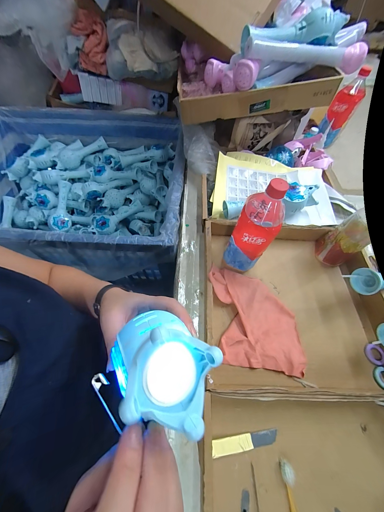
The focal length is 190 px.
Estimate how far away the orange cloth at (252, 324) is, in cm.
38.5
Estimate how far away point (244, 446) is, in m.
0.30
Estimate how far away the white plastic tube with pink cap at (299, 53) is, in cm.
45.7
